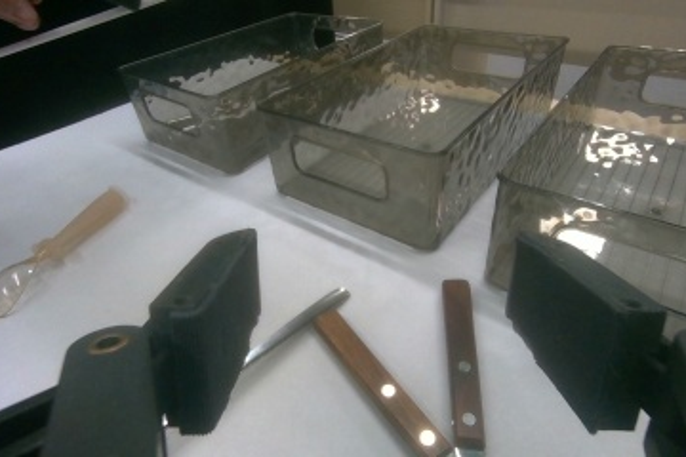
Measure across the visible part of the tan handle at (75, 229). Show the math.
Actual size: about 7.7 cm
Opposite edges: (42, 255), (122, 194)
Size in pixels = sqrt((122 - 42)^2 + (255 - 194)^2) = 101 px
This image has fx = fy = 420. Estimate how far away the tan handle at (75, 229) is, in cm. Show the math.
Depth = focal length * actual size / size in pixels = 420 * 7.7 / 101 = 32.0 cm
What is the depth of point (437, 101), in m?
0.474
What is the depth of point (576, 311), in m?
0.076
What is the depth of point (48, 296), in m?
0.278
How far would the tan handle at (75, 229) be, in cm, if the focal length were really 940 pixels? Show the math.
Depth = focal length * actual size / size in pixels = 940 * 7.7 / 101 = 71.7 cm
